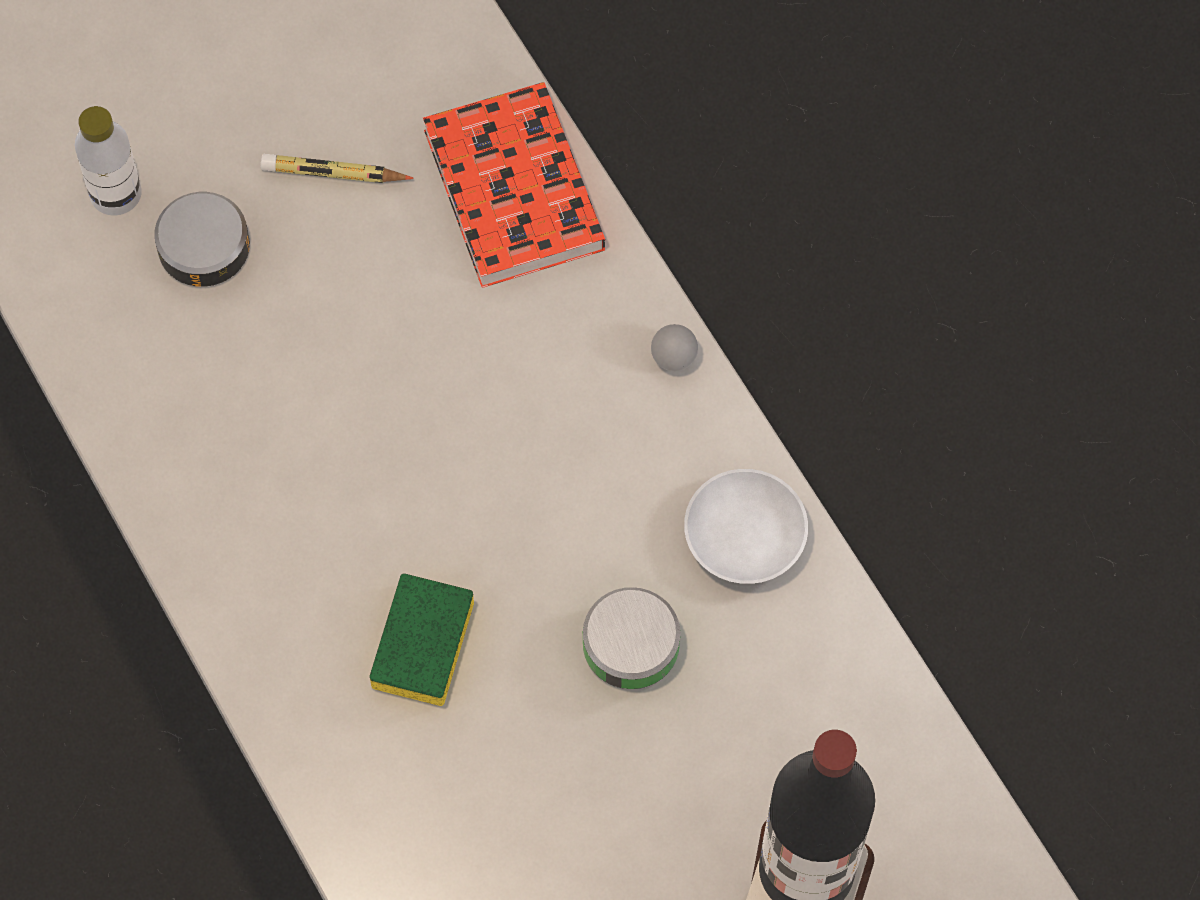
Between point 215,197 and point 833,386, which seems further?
point 833,386

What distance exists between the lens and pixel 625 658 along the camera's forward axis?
272.2 centimetres

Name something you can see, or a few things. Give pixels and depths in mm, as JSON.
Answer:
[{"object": "book", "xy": [513, 184], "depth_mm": 2919}, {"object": "can", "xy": [631, 638], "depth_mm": 2729}]

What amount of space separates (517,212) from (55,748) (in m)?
0.902

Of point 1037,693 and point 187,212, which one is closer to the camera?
point 187,212

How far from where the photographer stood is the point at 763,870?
2451mm

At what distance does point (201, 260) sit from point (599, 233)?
1.199 ft

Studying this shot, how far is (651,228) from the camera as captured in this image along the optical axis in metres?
3.669

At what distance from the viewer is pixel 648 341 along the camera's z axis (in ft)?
9.456

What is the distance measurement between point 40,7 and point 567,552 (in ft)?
2.484

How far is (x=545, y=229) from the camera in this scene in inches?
114.18

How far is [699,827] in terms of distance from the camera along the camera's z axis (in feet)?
8.852

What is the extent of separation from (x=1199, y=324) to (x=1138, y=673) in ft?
1.434

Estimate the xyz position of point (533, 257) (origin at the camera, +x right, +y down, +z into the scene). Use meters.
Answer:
(-0.061, -0.177, 2.889)

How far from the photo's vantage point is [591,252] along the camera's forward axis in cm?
291.7

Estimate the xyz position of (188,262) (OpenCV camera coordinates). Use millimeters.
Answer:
(-376, -171, 2872)

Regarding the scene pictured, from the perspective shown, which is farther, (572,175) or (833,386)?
(833,386)

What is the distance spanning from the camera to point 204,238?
9.456 ft
